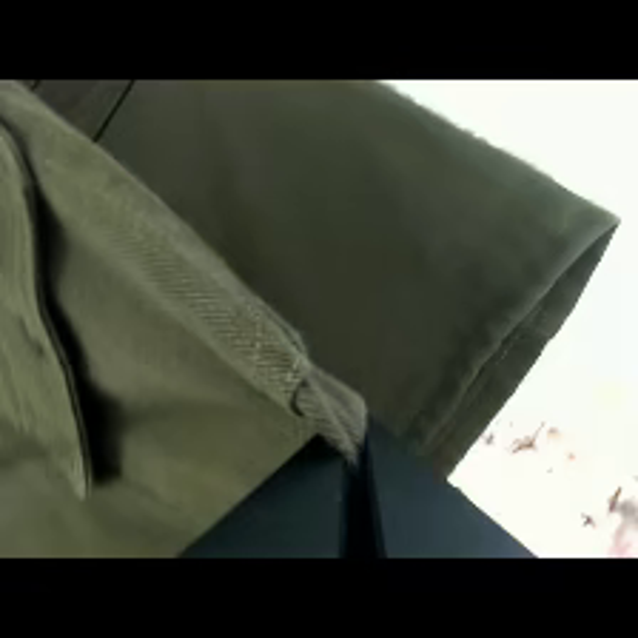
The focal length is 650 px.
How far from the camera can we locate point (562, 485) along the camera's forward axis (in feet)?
0.874

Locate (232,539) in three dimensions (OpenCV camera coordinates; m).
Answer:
(-0.007, 0.029, 0.103)

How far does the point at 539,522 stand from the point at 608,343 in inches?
3.08

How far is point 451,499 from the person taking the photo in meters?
0.117

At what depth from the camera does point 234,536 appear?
0.105 m

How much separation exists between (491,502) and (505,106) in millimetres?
170

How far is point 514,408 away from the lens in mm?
271

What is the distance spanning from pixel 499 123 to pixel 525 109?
0.012 meters

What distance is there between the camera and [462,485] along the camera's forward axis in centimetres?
27.4

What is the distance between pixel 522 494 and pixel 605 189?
5.16 inches

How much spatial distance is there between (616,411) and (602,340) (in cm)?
2.9

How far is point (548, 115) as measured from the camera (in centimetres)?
28.0

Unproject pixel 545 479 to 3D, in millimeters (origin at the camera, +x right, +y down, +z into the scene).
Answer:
(109, 51, 268)

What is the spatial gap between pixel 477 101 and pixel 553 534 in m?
0.187

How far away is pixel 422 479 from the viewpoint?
0.412 ft

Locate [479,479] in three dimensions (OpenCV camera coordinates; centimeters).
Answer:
(8.4, 5.2, 27.3)

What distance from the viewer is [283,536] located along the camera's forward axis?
10.5cm

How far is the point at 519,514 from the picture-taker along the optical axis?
0.881ft
